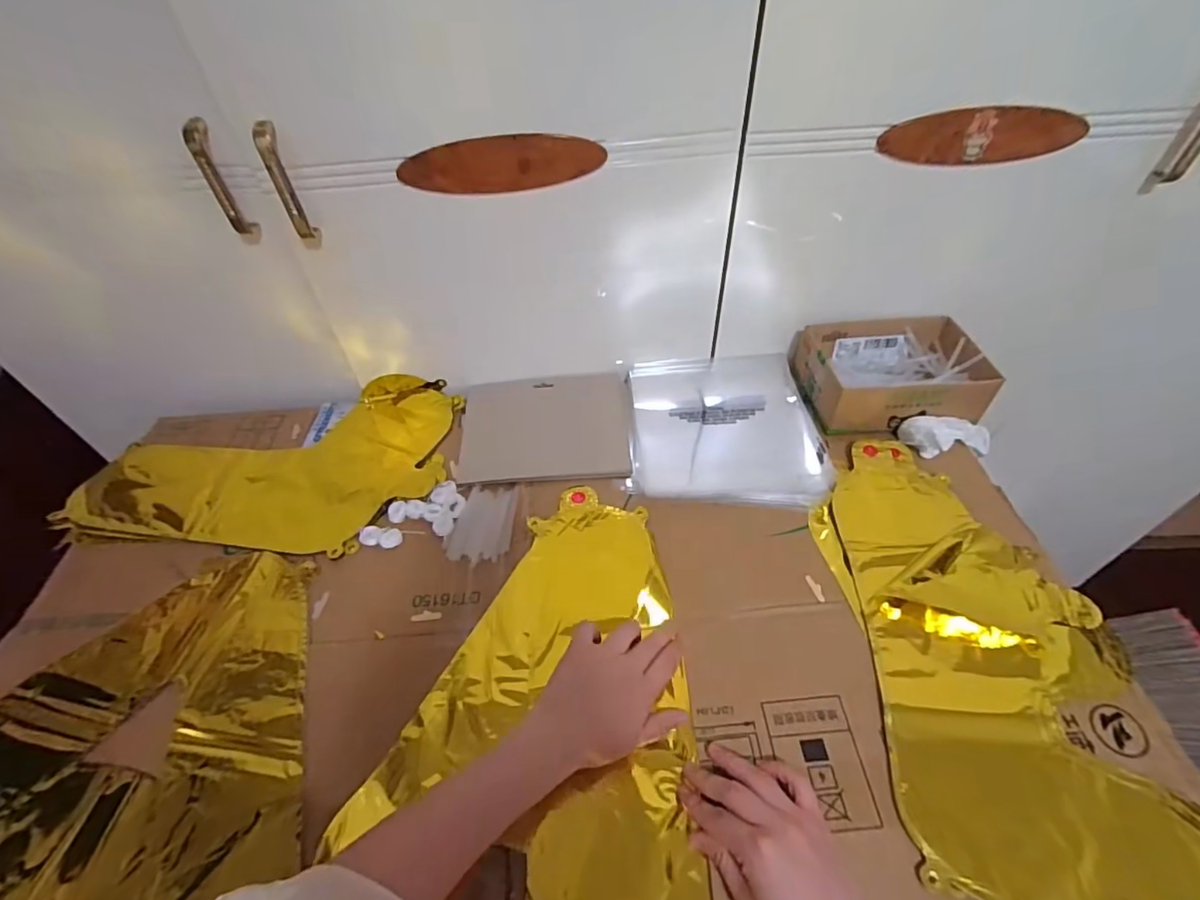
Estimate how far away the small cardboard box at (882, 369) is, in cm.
64.2
